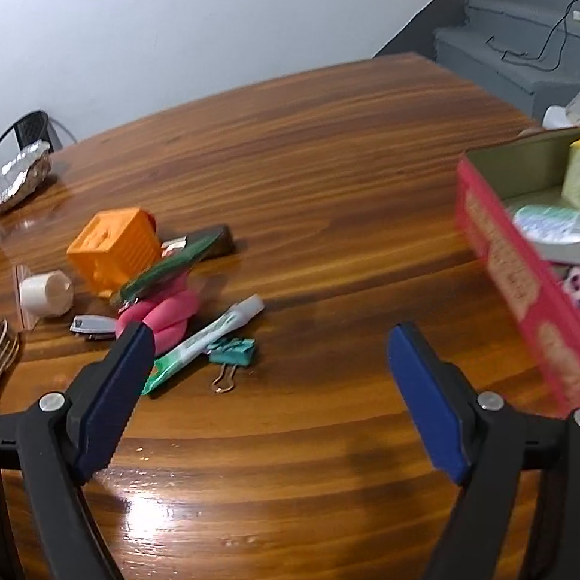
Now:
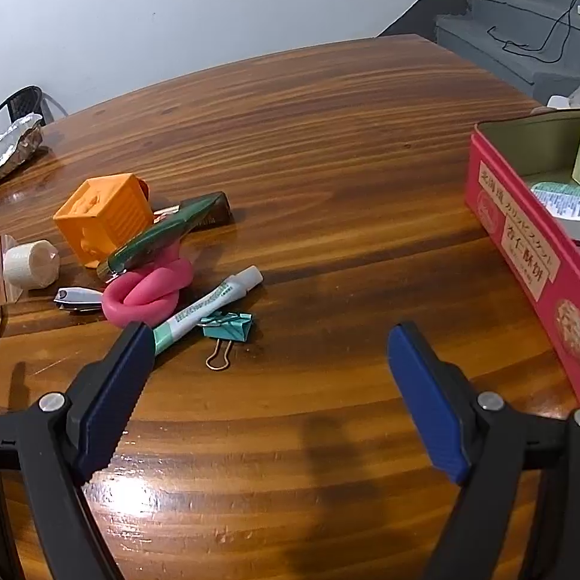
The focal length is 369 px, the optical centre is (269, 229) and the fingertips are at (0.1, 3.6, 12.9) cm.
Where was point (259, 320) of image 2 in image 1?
[261, 345]
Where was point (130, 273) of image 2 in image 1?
[141, 302]
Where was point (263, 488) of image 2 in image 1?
[265, 497]
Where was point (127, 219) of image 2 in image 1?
[137, 252]
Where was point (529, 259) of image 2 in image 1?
[513, 281]
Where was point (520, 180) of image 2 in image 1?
[503, 207]
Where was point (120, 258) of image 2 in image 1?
[132, 289]
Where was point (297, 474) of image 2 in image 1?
[296, 484]
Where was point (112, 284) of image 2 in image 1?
[125, 313]
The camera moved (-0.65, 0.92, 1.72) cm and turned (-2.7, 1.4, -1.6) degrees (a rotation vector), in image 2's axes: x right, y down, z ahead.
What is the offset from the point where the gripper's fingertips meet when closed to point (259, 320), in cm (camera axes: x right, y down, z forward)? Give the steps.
Match in image 1: (261, 345)
Lens distortion: small
Corrected for the turn = (261, 345) rotated by (2.7, -1.4, 1.6) degrees = (249, 326)
Parallax in x = 249 − 259 = -10 px
Pixels from centre = 249 − 269 = -20 px
Depth = (focal length × move right − pixels from centre × move ahead) / parallax = (369 × (-0.65) − (-20) × 1.72) / (-10) = (-239.85 − (-34.4)) / (-10) = -205.45 / (-10) = 20.5 cm
Right of the camera = (x − centre x) × depth / focal length = (259 − 269) × 20.5 / 369 = -0.6 cm
Down from the camera = (y − centre y) × depth / focal length = (320 − 229) × 20.5 / 369 = 5.1 cm
Offset = (right, down, depth) − fingertips = (-0.6, 5.1, 20.5) − (0.1, 3.6, 12.9) = (-0.7, 1.5, 7.6) cm
Between the fingers? no
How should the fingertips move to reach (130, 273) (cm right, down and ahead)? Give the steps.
Match in image 1: (141, 302)
Lens distortion: small
Corrected for the turn = (141, 302) rotated by (2.7, -1.4, 1.6) degrees = (130, 281)
Parallax in y = 281 − 273 = 8 px, too small to triangulate
Depth by eye ≈ 22.9 cm
Right of the camera ≈ -9.2 cm
Down from the camera ≈ 2.9 cm
Offset = (right, down, depth) − fingertips = (-9.2, 2.9, 22.9) − (0.1, 3.6, 12.9) = (-9.3, -0.7, 10.0) cm
Between the fingers? no
